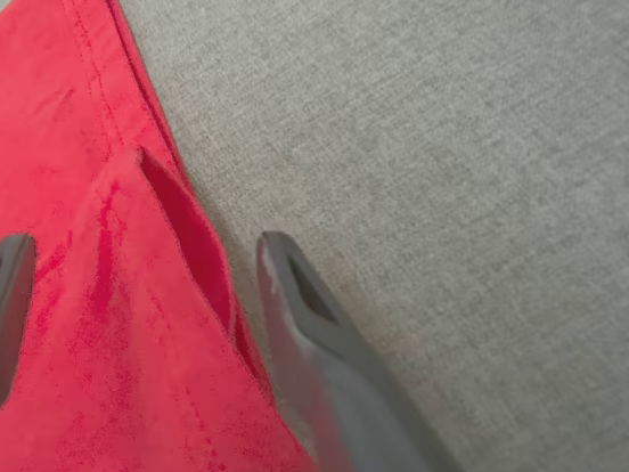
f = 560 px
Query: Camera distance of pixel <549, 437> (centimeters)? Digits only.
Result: 10.5
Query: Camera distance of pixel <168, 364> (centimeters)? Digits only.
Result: 12.1
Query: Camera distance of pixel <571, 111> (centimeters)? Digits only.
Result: 13.3
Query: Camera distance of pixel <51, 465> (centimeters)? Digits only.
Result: 12.3
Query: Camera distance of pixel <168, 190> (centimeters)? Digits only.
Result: 14.6
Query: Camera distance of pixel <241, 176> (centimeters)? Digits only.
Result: 14.5
